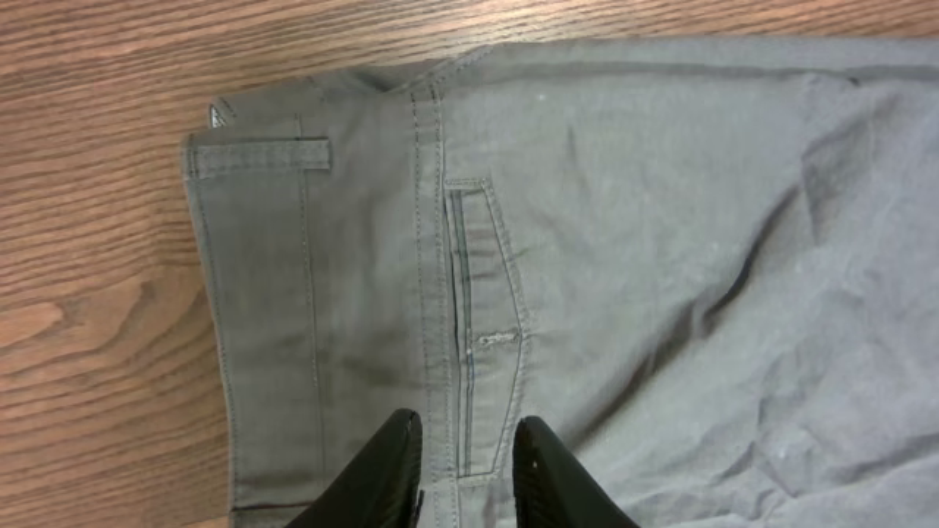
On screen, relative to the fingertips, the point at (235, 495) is lower.
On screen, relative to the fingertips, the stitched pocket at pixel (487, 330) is higher.
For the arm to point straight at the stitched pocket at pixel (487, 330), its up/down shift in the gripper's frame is 0.05 meters down.
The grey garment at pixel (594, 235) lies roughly 0.14 meters from the fingertips.
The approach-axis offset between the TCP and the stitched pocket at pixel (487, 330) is 0.10 meters.
